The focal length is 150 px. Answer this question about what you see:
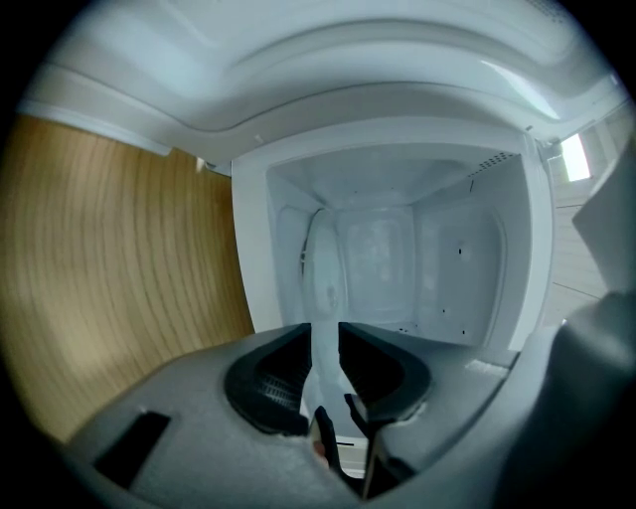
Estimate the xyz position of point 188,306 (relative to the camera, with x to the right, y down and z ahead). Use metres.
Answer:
(-0.083, 0.034, 0.074)

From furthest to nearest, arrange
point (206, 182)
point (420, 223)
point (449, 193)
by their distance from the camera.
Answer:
1. point (420, 223)
2. point (449, 193)
3. point (206, 182)

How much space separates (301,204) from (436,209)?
204 mm

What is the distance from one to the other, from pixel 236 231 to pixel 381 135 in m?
0.101

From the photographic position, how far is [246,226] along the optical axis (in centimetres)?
8.8

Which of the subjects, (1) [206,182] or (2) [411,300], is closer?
(1) [206,182]

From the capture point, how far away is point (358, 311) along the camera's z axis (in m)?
0.337

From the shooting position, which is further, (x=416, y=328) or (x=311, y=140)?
(x=416, y=328)

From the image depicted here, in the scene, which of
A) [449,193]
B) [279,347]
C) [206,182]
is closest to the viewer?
[279,347]

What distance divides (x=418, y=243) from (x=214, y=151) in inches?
13.11

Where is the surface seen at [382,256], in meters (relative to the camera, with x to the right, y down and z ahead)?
(0.136, 0.010, 0.313)

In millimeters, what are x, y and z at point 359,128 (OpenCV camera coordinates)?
(19, -61, 60)

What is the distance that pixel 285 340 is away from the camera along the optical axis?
0.241 ft

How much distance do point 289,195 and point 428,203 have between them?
227 mm

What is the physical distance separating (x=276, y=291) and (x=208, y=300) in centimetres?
5.1

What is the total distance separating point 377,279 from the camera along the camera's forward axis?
32.2 cm

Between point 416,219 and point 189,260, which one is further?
point 416,219

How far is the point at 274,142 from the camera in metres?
0.071

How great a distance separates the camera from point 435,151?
0.214 feet

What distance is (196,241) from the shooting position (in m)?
0.083

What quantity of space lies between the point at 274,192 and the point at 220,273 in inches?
2.85

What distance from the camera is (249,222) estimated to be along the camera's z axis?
87 millimetres

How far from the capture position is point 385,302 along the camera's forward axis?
0.323 m
